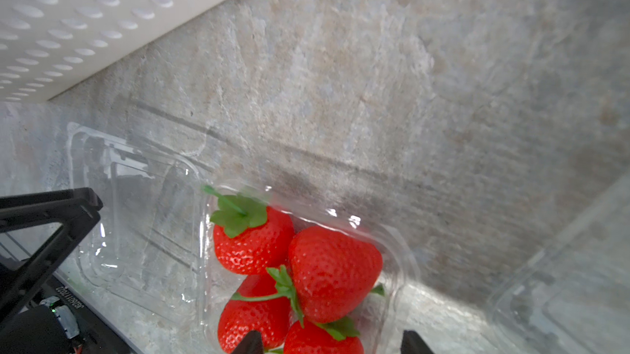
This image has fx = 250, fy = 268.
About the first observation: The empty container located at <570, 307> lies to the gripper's right.
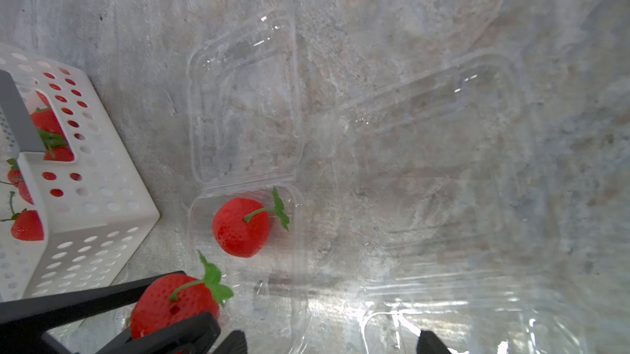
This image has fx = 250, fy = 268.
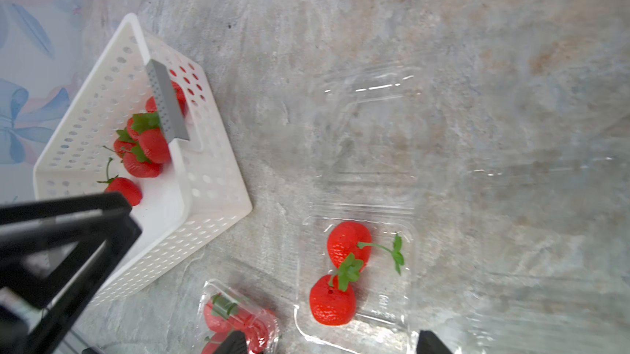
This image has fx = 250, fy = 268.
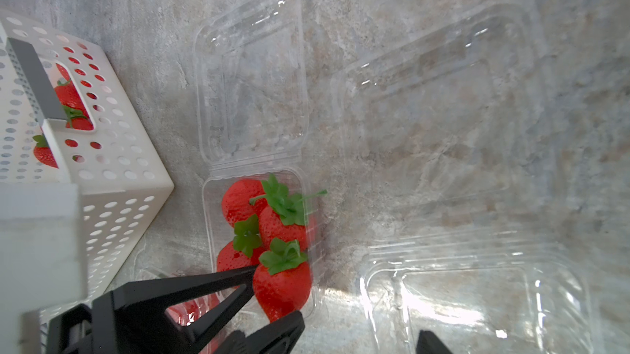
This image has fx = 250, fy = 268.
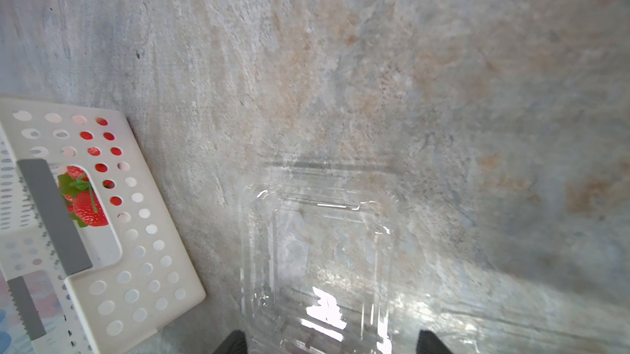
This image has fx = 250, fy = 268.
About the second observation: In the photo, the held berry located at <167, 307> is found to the left of the gripper.
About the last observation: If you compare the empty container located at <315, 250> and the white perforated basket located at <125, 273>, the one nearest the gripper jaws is the empty container.
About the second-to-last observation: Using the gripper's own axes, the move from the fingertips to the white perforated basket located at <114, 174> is 194mm to the left, 13mm up and 138mm forward.
